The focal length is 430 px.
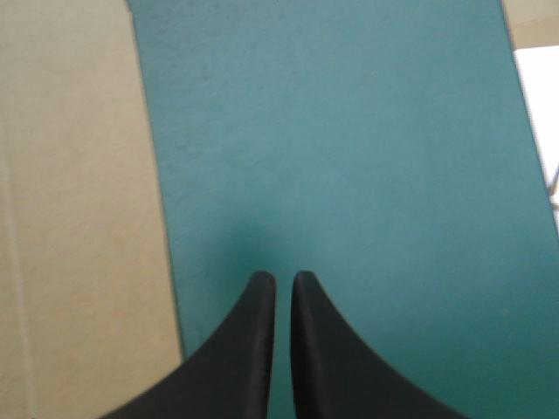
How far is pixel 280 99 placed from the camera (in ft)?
1.06

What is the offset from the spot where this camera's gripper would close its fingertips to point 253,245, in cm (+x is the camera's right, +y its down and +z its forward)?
(-1.9, 0.9, 18.9)

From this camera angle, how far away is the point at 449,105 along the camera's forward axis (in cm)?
33.2

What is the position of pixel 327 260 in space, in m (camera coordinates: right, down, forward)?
(0.035, 0.052, 0.313)

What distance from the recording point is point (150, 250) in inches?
12.08

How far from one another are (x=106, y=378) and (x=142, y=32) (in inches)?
9.73

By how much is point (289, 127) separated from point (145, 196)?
0.382 feet

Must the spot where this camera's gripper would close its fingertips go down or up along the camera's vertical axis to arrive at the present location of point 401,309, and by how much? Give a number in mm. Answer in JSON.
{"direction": "down", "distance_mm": 55}

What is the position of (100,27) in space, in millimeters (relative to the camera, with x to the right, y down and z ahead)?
(-131, -119, 321)

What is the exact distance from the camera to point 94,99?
1.034 ft

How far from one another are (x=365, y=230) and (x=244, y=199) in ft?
0.30

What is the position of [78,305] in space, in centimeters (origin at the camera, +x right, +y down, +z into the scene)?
(-13.8, 8.1, 30.0)

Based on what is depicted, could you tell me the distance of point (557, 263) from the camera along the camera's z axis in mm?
326

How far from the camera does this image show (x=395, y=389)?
0.07m

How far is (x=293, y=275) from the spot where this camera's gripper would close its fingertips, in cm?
19.1

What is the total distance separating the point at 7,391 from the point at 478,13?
43.9 cm

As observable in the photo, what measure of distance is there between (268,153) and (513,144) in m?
0.19

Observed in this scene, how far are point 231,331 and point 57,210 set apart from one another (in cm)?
26.4

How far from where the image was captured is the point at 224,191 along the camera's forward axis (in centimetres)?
31.4

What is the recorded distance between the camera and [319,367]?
2.93 inches

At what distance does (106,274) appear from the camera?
30.3 centimetres

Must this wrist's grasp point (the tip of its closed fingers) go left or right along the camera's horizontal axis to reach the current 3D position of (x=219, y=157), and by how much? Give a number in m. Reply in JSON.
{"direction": "left", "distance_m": 0.045}
